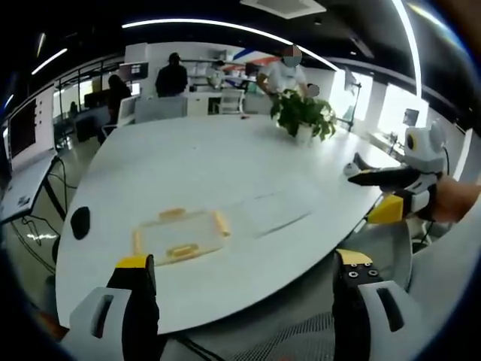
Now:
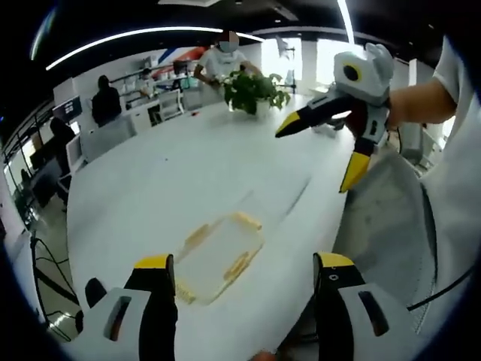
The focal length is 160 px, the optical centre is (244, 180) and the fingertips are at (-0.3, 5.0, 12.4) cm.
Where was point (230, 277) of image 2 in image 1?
[172, 257]
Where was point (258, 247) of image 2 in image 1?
[214, 248]
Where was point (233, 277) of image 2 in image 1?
[175, 258]
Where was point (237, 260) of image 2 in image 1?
[184, 246]
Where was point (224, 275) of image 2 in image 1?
[167, 251]
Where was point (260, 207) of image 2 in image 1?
[241, 218]
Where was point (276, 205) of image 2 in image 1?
[257, 223]
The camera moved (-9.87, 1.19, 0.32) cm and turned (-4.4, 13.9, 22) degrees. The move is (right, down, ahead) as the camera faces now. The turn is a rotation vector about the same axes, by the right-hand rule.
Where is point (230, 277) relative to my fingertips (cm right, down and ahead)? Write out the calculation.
Same point in image 1: (172, 257)
Lens distortion: significant, but it mostly cancels in the depth
Corrected for the turn = (172, 257) rotated by (4.4, -13.9, -22) degrees = (161, 281)
Disparity in x = 161 - 230 = -69 px
Pixels from centre = 161 - 244 = -83 px
Depth = (focal length × move right - pixels from centre × move ahead) / disparity = (160 × (-9.87) - (-83) × 0.32) / (-69) = (-1579.2 - (-26.56)) / (-69) = -1552.64 / (-69) = 22.5 cm
Right of the camera ≈ -2.3 cm
Down from the camera ≈ 15.9 cm
Offset = (right, down, depth) - fingertips = (-2.3, 15.9, 22.5) - (-0.3, 5.0, 12.4) = (-2.0, 10.9, 10.1) cm
Between the fingers? no
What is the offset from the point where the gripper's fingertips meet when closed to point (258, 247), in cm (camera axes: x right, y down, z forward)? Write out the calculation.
Same point in image 1: (214, 248)
Lens distortion: small
Corrected for the turn = (214, 248) rotated by (4.4, -13.9, -22) degrees = (201, 251)
Disparity in x = 201 - 258 = -57 px
Pixels from centre = 201 - 244 = -43 px
Depth = (focal length × move right - pixels from centre × move ahead) / disparity = (160 × (-9.87) - (-43) × 0.32) / (-57) = (-1579.2 - (-13.76)) / (-57) = -1565.44 / (-57) = 27.5 cm
Right of the camera ≈ 2.5 cm
Down from the camera ≈ 12.2 cm
Offset = (right, down, depth) - fingertips = (2.5, 12.2, 27.5) - (-0.3, 5.0, 12.4) = (2.8, 7.2, 15.1) cm
Between the fingers? no
